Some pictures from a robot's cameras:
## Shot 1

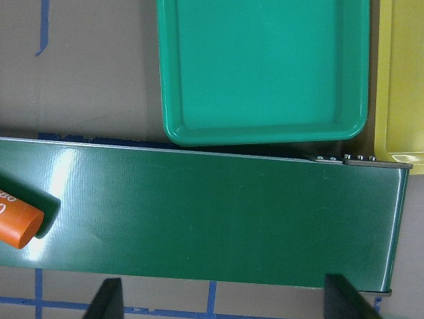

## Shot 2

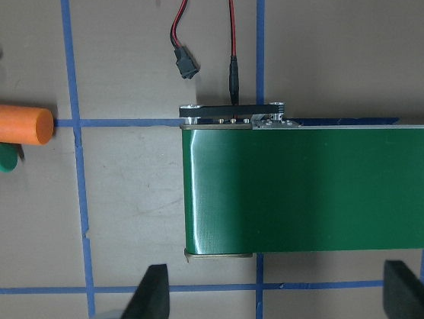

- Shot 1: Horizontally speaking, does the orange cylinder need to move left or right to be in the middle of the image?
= right
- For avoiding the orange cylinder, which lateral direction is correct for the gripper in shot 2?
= right
